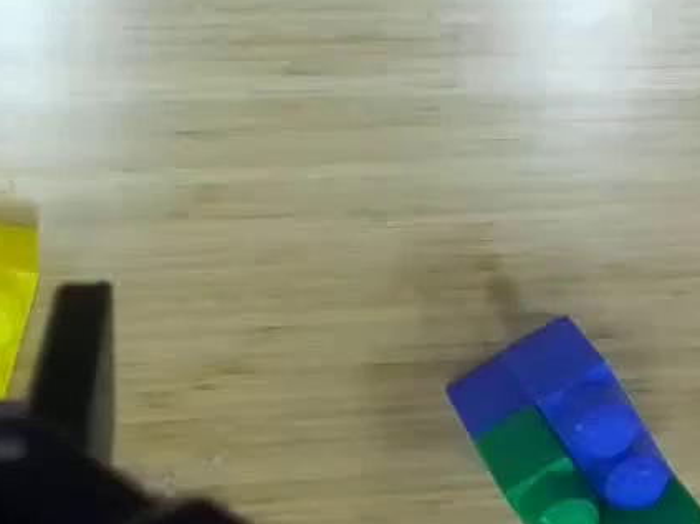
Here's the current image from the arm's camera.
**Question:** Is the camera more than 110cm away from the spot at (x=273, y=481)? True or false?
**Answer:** False

